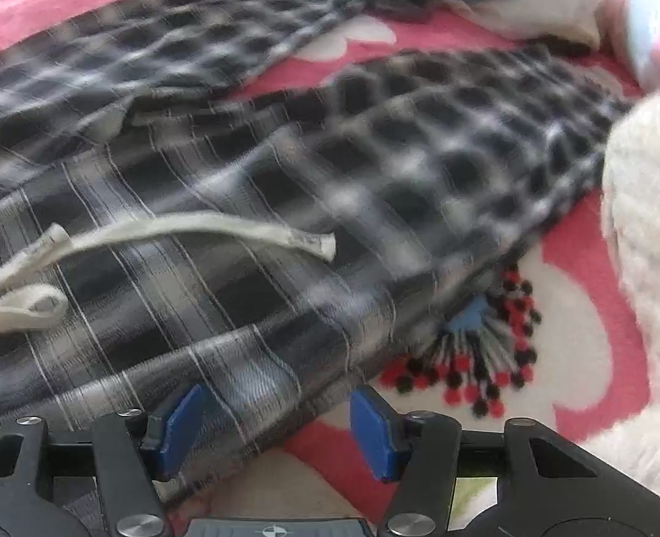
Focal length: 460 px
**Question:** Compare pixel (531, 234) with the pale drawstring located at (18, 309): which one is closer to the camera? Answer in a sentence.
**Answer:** Of the pale drawstring located at (18, 309) and pixel (531, 234), the one nearer the lens is the pale drawstring located at (18, 309).

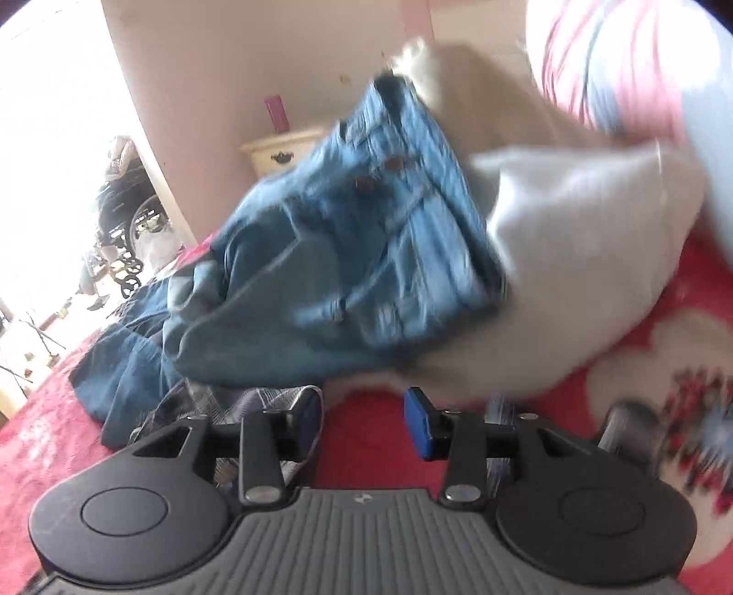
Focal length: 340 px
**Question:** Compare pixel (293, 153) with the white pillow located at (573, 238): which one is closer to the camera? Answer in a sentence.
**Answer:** Of the white pillow located at (573, 238) and pixel (293, 153), the one nearer the lens is the white pillow located at (573, 238).

